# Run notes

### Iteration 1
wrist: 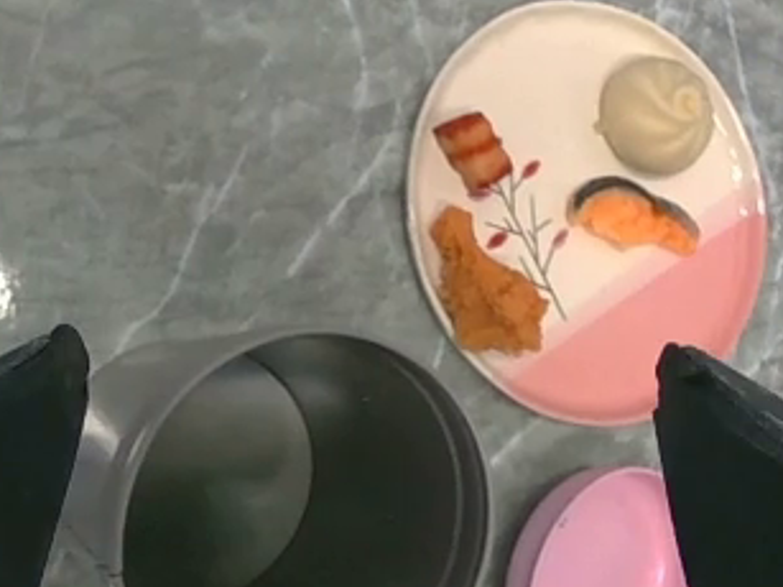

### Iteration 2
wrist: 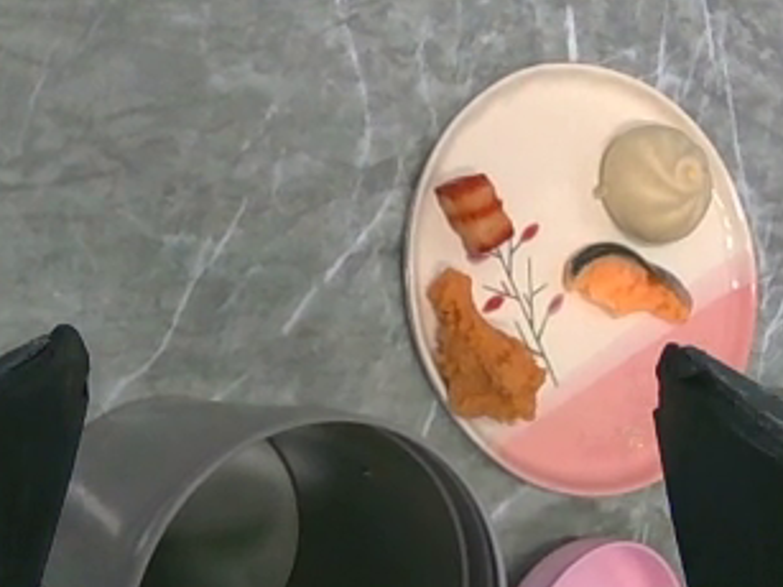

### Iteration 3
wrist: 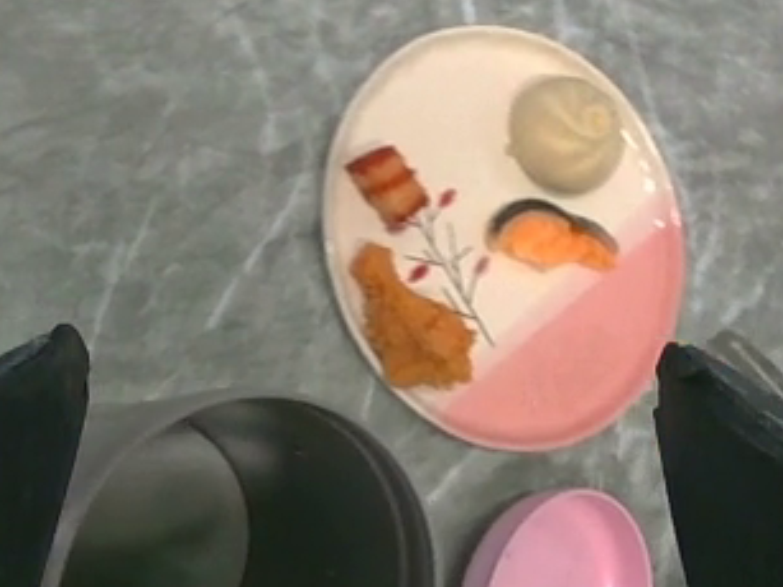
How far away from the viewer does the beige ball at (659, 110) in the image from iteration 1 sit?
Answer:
481 millimeters
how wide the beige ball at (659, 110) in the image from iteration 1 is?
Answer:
58 millimeters
